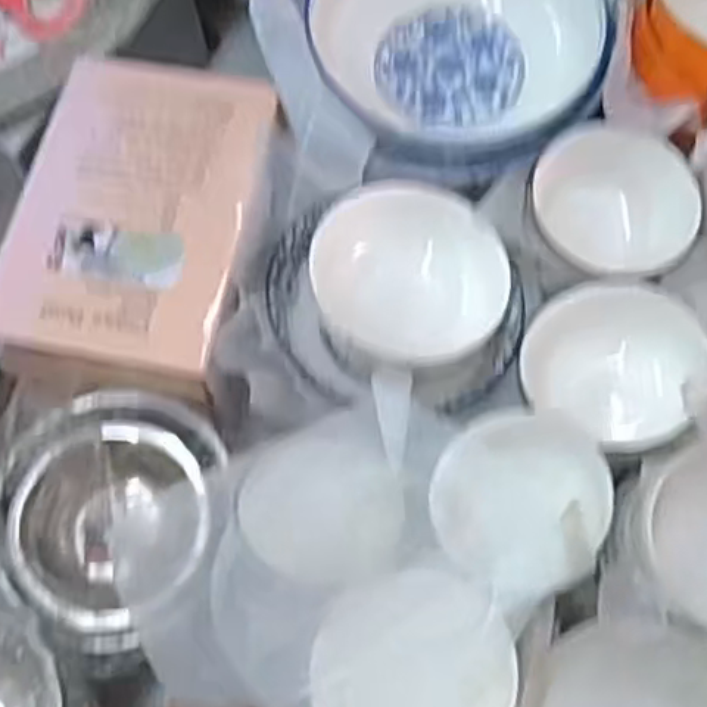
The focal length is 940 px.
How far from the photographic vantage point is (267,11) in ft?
2.444

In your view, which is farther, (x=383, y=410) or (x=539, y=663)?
(x=383, y=410)

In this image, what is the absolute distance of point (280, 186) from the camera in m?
0.729

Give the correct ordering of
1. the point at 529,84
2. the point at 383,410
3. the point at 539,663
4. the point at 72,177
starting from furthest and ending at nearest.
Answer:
the point at 529,84 > the point at 72,177 > the point at 383,410 > the point at 539,663

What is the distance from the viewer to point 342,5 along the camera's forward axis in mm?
797

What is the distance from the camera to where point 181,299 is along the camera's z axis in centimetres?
66.9

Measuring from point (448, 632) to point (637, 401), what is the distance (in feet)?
0.726

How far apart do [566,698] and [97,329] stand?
395 mm

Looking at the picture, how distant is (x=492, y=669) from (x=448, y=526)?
0.088 meters

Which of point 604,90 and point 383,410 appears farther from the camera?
point 604,90

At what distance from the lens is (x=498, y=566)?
0.577 metres

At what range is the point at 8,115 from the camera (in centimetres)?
76.2

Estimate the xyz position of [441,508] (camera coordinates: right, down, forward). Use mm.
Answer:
(55, 97, 598)

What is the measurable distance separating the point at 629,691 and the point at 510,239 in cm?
31.6

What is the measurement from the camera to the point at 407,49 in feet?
2.689

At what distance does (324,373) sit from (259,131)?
0.193m

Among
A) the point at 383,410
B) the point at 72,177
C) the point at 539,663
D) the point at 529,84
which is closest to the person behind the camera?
the point at 539,663

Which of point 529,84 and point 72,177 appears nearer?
point 72,177

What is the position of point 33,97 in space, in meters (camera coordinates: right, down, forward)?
(-0.264, -0.211, 0.765)

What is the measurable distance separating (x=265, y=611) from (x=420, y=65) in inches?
19.01

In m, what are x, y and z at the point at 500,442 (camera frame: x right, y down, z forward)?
(0.093, 0.056, 0.606)

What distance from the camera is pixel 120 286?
2.217 feet

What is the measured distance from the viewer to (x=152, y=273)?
2.233 feet
